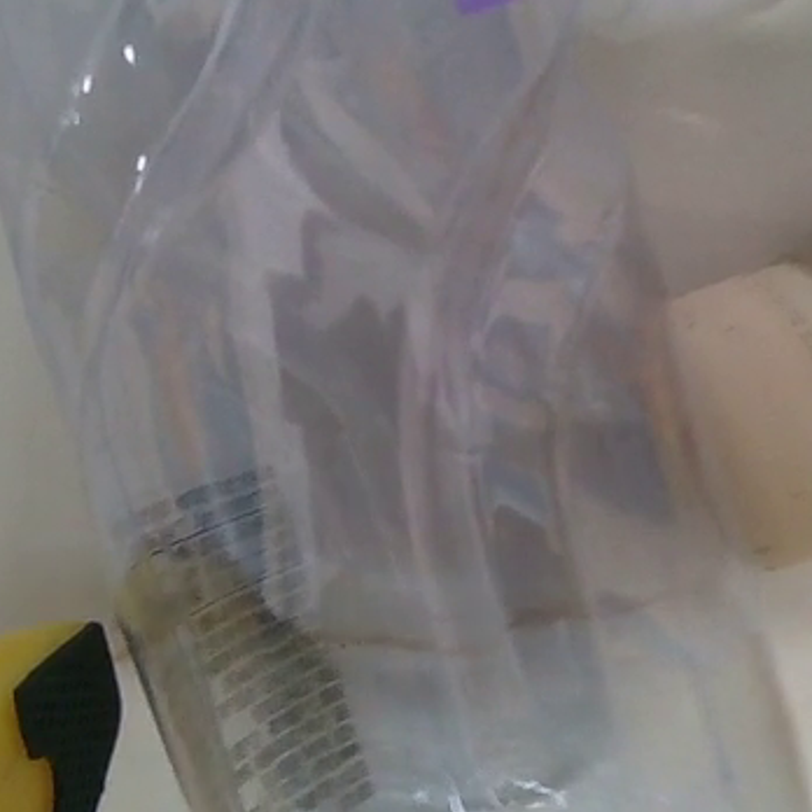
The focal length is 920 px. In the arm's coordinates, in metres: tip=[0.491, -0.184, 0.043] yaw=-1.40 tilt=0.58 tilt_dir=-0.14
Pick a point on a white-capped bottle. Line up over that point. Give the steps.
White-capped bottle: pixel (806, 409)
Going straight down, the gripper lands at: (451, 625)
Error right in the image ≈ 0.030 m
Error up in the image ≈ 0.025 m
Image right, in the arm's axes = (cos(yaw), sin(yaw)) = (cos(-1.40), sin(-1.40)) = (0.170, -0.985)
Image up, in the arm's axes = (-sin(yaw), cos(yaw)) = (0.985, 0.170)
Move = error right * image right + error up * image up = 0.030 * (0.170, -0.985) + 0.025 * (0.985, 0.170) = (0.030, -0.025) m
Target = tip + move = (0.491, -0.184) + (0.030, -0.025) = (0.521, -0.209) m
Distance to move = sqrt(0.030^2 + (-0.025)^2) = 0.039 m
Lined up to begin with (within 0.02 m)? 0.039 >= 0.02, so no
